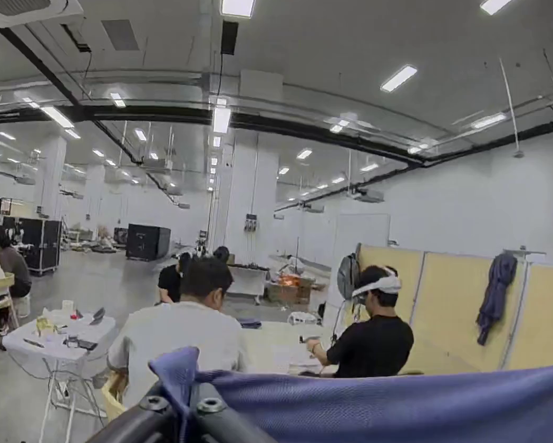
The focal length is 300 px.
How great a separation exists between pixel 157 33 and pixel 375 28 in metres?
4.047

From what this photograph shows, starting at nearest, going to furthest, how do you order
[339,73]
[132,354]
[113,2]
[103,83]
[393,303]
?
[132,354] → [393,303] → [113,2] → [103,83] → [339,73]

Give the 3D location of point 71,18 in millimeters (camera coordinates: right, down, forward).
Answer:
(-3491, -4094, 3955)

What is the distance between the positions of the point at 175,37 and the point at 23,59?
135.45 inches

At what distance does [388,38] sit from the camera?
4.824 m

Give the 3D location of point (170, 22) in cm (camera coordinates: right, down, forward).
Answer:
(-166.5, -376.7, 458.4)

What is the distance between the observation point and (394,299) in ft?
4.764

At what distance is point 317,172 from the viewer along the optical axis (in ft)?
25.973

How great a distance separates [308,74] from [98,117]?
4.774 meters

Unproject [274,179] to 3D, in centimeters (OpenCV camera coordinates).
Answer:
(-2.7, -92.3, 665.9)

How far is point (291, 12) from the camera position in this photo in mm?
4545

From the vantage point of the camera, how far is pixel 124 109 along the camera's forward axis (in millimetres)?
5392

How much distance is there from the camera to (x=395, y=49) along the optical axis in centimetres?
508.7

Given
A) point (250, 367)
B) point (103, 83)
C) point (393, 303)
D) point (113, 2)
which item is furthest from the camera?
point (103, 83)

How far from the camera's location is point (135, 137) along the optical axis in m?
6.826

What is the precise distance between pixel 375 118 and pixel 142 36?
5.875 m

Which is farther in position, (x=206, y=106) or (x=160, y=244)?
(x=160, y=244)

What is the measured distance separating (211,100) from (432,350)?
5.924 m

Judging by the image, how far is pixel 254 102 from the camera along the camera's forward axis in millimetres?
6433

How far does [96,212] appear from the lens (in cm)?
639.0

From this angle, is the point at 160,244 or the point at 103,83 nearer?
the point at 103,83

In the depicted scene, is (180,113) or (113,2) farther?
(180,113)

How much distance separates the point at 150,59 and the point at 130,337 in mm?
6736
